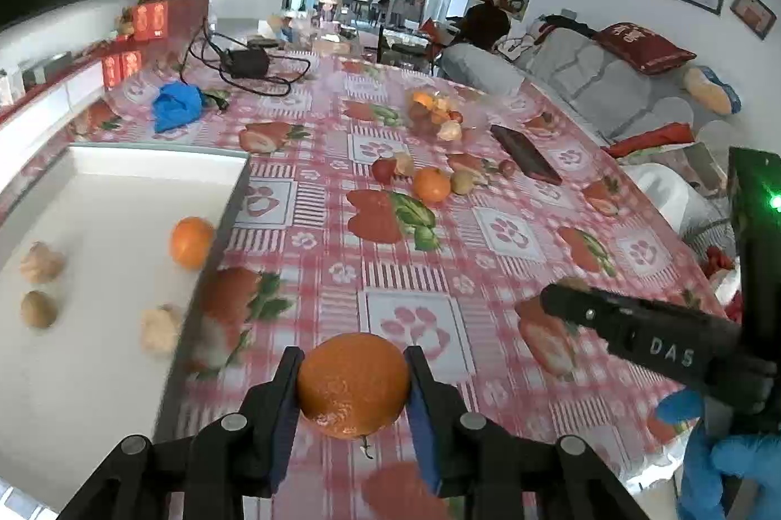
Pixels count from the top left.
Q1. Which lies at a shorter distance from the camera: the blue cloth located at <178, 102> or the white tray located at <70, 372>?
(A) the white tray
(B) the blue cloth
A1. (A) the white tray

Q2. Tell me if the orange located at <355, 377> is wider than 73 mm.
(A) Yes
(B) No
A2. (B) No

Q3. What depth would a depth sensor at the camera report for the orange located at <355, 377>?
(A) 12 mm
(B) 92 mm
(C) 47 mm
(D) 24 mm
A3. (B) 92 mm

